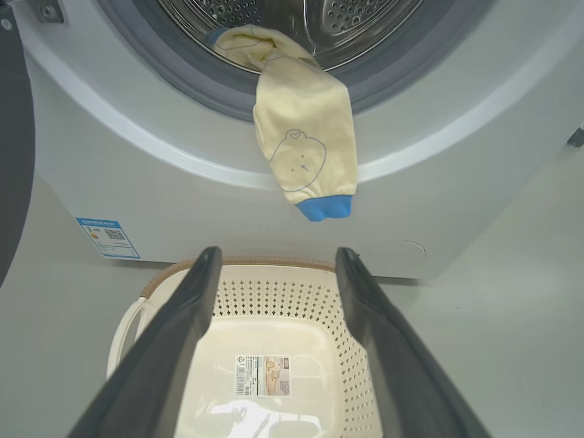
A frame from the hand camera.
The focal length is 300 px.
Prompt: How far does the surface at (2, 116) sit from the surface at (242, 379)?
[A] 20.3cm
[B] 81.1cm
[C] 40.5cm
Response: C

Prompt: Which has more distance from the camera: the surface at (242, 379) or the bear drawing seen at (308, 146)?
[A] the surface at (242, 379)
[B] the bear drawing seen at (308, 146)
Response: A

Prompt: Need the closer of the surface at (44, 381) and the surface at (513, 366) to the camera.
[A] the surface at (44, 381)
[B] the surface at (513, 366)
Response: A

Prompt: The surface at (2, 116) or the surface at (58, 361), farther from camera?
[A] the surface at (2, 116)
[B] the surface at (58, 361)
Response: B

